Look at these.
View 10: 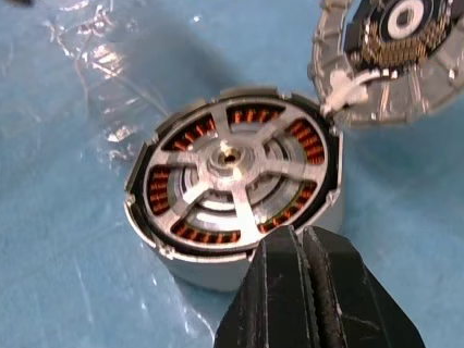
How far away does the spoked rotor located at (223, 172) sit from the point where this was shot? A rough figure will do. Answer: ~18 cm
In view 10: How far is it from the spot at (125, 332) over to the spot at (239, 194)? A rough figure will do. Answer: ~8 cm
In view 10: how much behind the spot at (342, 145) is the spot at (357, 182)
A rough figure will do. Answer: ~3 cm
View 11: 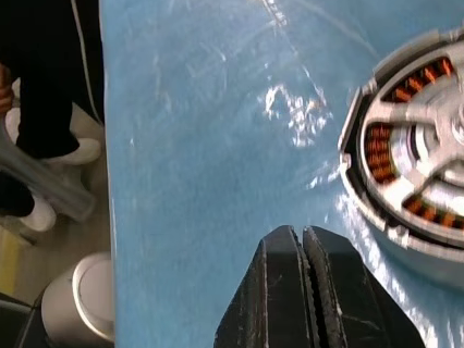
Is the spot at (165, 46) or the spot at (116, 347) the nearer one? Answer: The spot at (116, 347)
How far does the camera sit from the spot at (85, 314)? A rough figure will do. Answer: ~33 cm
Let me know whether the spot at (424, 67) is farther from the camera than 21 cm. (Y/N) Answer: N
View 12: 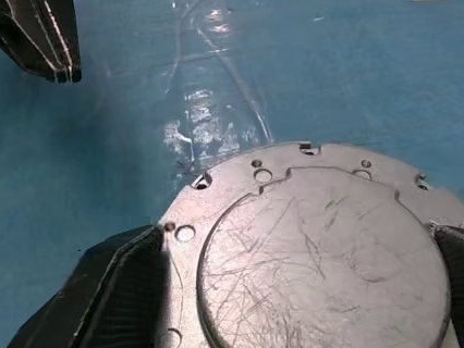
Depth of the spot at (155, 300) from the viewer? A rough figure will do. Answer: ~9 cm
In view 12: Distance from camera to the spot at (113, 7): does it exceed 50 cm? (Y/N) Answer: N
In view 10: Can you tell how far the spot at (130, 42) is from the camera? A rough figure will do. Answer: ~33 cm
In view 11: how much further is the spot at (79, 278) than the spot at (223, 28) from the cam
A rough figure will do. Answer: ~5 cm
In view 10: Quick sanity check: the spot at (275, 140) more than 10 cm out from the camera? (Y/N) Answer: Y
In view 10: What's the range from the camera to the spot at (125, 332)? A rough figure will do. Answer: ~18 cm
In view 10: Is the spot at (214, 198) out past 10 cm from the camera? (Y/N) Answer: Y
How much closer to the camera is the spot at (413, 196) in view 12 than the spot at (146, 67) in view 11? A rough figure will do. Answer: 20 cm
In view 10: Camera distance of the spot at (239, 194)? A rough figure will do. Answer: ~17 cm
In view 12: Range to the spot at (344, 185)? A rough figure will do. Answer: ~10 cm
